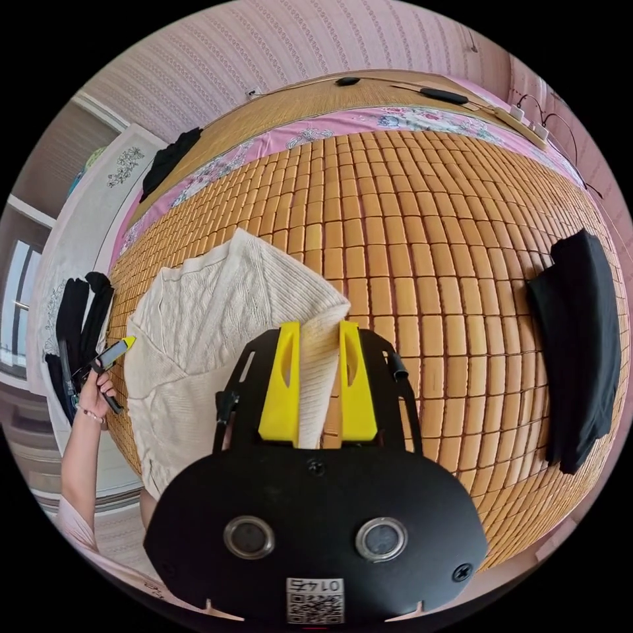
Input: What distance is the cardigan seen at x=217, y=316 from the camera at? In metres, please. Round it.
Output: About 0.21 m
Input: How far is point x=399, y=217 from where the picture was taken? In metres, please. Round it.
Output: About 0.17 m
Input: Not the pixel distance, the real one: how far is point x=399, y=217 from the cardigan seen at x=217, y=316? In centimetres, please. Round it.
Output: About 24 cm
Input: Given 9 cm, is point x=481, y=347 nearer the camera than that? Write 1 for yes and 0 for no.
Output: 0
